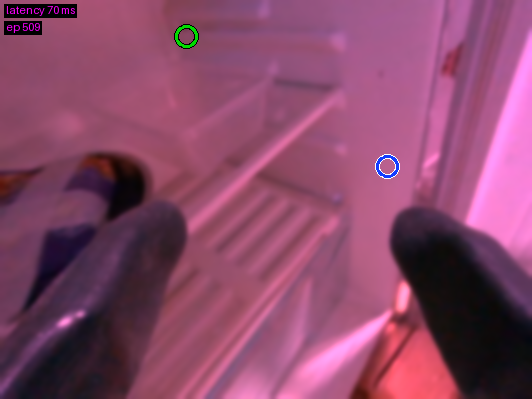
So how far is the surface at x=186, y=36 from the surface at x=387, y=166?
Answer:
approx. 30.7 centimeters
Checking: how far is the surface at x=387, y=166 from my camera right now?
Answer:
approx. 40.2 centimeters
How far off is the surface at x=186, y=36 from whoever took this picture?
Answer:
approx. 44.3 centimeters
